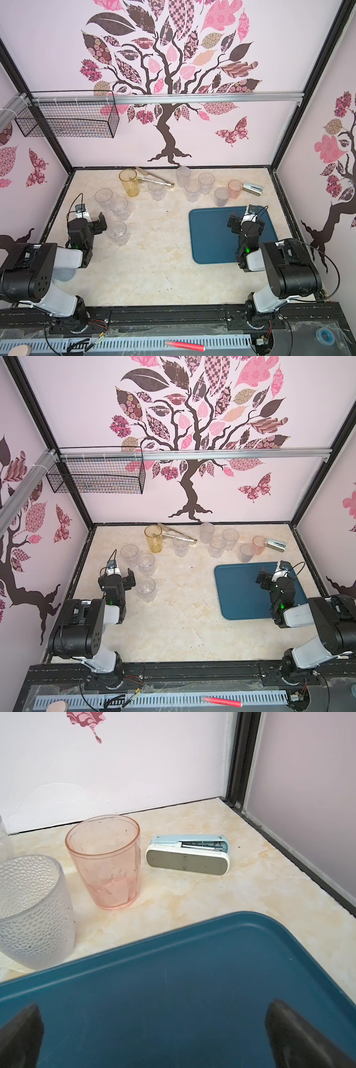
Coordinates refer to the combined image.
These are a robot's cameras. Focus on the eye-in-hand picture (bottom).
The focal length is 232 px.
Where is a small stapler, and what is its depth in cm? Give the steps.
Position in the image: (187, 853)
Endpoints: (187, 835), (187, 871)
Size in the image = 871 - 835 = 36 px
True size ≈ 4.8 cm
Depth = focal length · true size / size in the image = 232 · 4.8 / 36 = 30.9 cm
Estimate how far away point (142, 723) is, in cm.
40.7
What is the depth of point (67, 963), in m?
0.21
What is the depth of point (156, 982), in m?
0.20
